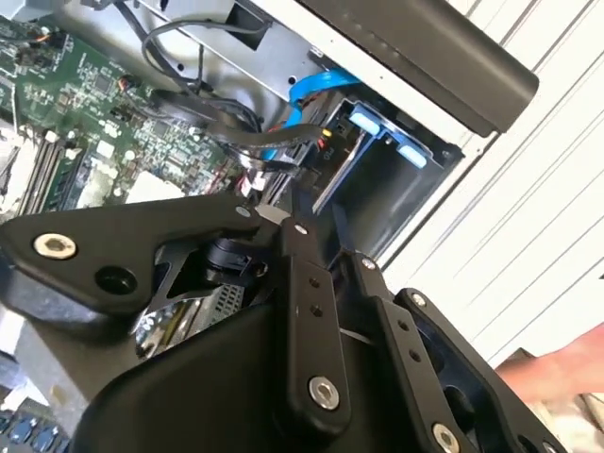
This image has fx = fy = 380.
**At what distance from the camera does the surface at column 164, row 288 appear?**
9.2 cm

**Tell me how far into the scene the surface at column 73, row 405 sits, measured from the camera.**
6.2 cm

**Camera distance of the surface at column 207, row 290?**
10.5 cm

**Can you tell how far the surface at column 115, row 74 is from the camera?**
32.0 cm

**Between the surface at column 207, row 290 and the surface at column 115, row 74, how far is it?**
29.3 cm

